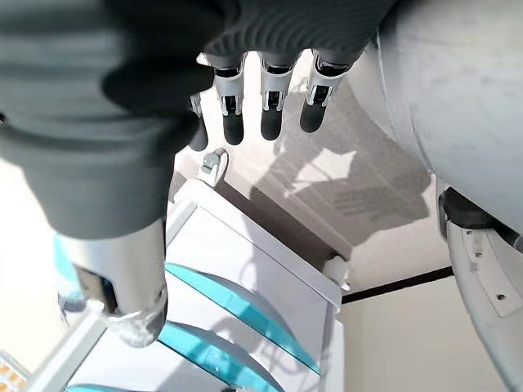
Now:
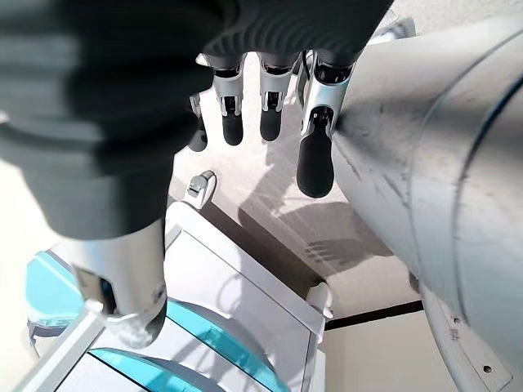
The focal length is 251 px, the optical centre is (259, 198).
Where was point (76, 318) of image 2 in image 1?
hidden
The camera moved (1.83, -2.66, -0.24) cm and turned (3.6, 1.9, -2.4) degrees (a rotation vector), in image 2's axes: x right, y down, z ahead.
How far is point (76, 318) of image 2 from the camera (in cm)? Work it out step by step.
Same point in image 1: hidden, so can't triangulate
Depth by eye ≈ 49.2 cm
